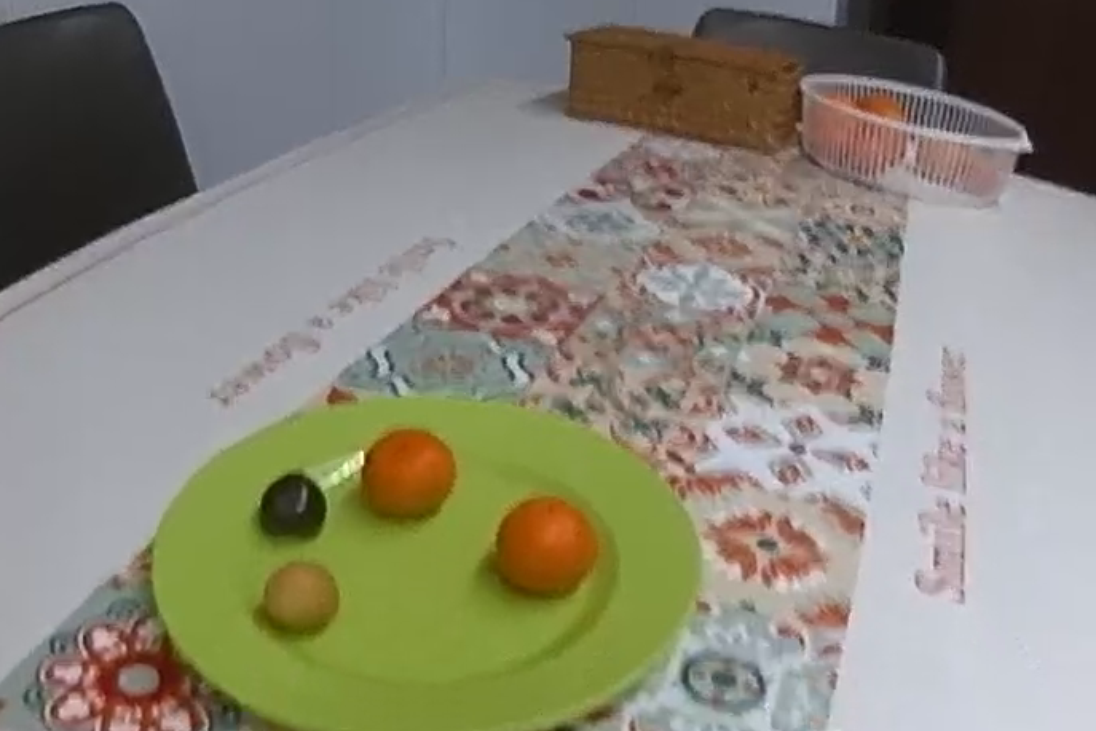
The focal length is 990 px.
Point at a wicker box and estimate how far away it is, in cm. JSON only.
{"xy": [686, 83], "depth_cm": 100.4}
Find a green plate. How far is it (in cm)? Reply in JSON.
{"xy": [615, 618], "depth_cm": 36.9}
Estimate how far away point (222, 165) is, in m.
1.513
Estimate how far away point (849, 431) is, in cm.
52.1
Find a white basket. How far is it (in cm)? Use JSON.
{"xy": [913, 134], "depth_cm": 86.9}
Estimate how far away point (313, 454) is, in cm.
44.5
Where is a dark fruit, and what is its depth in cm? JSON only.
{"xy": [291, 506], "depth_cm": 39.9}
